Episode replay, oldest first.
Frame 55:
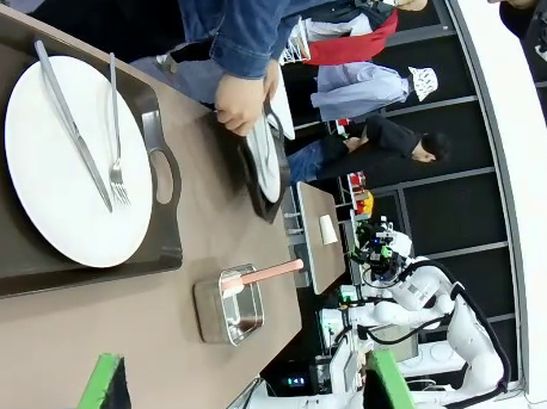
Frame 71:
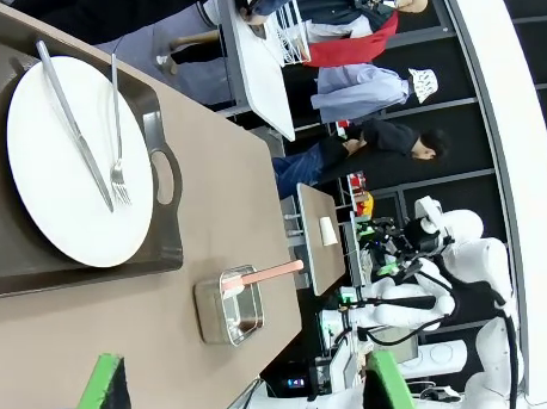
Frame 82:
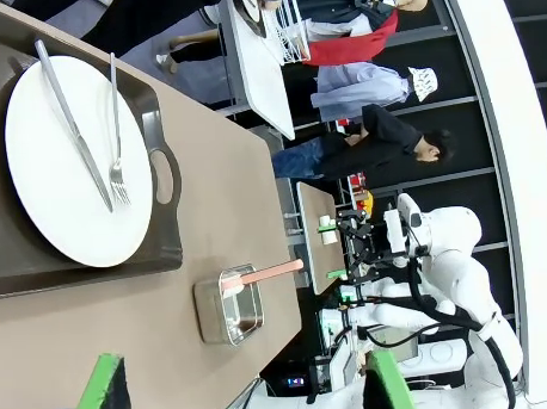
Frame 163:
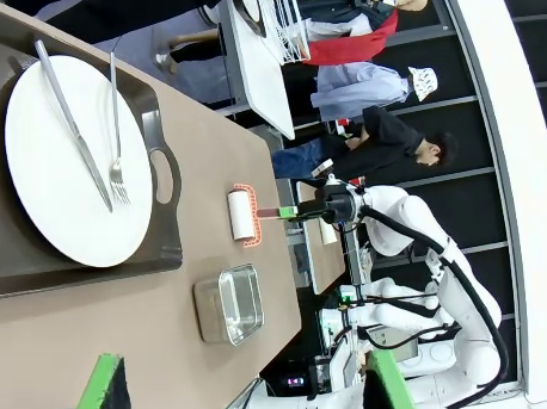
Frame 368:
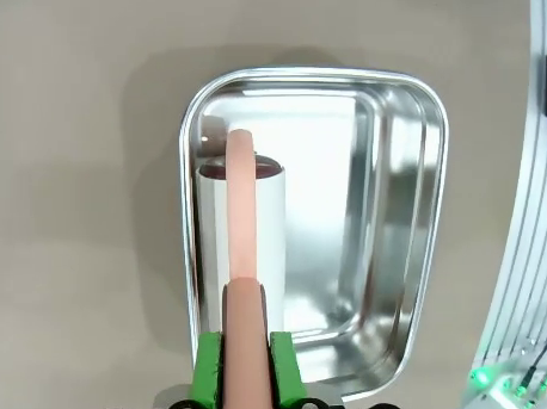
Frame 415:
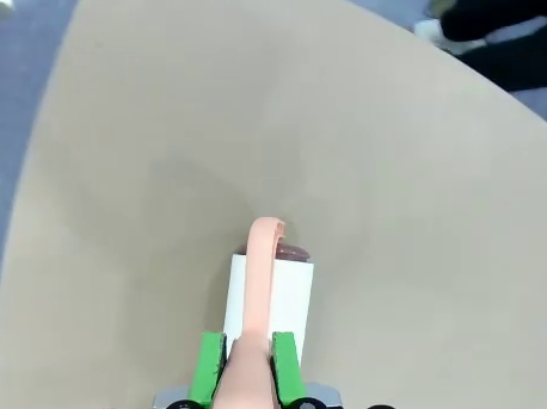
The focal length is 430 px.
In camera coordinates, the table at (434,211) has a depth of 11.9 inches.
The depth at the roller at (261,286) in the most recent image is 6.4 inches.
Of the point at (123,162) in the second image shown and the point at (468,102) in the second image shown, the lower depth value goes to the point at (123,162) in the second image shown.
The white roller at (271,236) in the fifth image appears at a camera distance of 7.8 inches.
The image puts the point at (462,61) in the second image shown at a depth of 145.6 inches.
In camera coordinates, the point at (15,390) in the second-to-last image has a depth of 9.5 inches.
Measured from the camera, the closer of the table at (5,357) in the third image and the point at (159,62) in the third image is the table at (5,357) in the third image.
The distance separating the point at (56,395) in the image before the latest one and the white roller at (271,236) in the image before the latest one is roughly 7.7 inches.
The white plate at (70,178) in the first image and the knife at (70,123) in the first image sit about 2.6 inches from each other.
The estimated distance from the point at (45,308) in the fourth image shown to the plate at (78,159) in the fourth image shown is 7.0 inches.
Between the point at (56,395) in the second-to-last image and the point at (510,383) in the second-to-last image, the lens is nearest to the point at (56,395) in the second-to-last image.
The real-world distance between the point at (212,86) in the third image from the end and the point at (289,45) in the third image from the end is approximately 58.4 inches.
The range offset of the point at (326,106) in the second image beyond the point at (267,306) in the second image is 71.7 inches.
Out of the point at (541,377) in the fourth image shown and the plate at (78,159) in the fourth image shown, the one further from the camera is the point at (541,377) in the fourth image shown.
